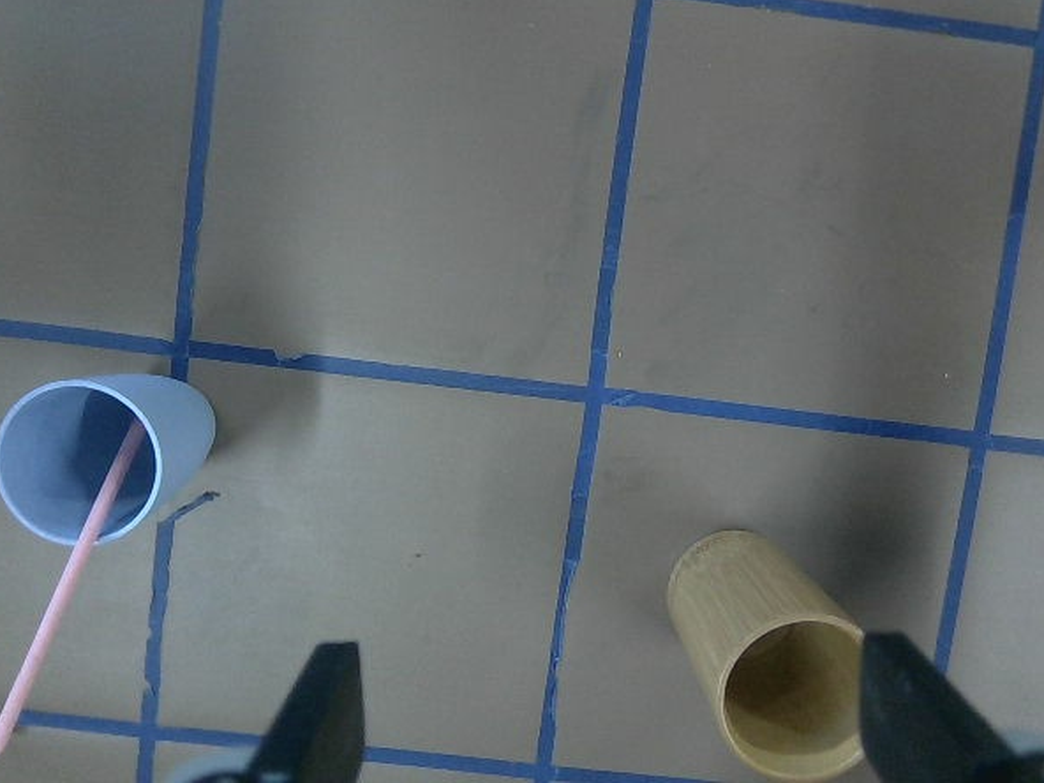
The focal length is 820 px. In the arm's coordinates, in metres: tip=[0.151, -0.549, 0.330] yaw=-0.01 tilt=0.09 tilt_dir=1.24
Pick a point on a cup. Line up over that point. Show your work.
Cup: pixel (103, 459)
Going straight down, the gripper lands at: (552, 441)
Error right in the image ≈ -0.250 m
Error up in the image ≈ -0.001 m
Image right, in the arm's axes = (cos(yaw), sin(yaw)) = (cos(-0.01), sin(-0.01)) = (1.000, -0.010)
Image up, in the arm's axes = (-sin(yaw), cos(yaw)) = (0.010, 1.000)
Move = error right * image right + error up * image up = -0.250 * (1.000, -0.010) + (-0.001) * (0.010, 1.000) = (-0.250, 0.002) m
Goal = tip + move = (0.151, -0.549) + (-0.250, 0.002) = (-0.099, -0.547) m
Length of the move = sqrt((-0.250)^2 + 0.002^2) = 0.250 m
Already lined up (within 0.02 m)? 0.250 >= 0.02, so no
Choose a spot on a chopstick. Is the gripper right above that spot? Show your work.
Chopstick: pixel (62, 596)
Going straight down, the gripper lands at: (552, 441)
Error right in the image ≈ -0.226 m
Error up in the image ≈ -0.050 m
Image right, in the arm's axes = (cos(yaw), sin(yaw)) = (cos(-0.01), sin(-0.01)) = (1.000, -0.010)
Image up, in the arm's axes = (-sin(yaw), cos(yaw)) = (0.010, 1.000)
Move = error right * image right + error up * image up = -0.226 * (1.000, -0.010) + (-0.050) * (0.010, 1.000) = (-0.227, -0.048) m
Goal = tip + move = (0.151, -0.549) + (-0.227, -0.048) = (-0.076, -0.597) m
Length of the move = sqrt((-0.227)^2 + (-0.048)^2) = 0.232 m
Lined up (within 0.02 m)? 0.232 >= 0.02, so no
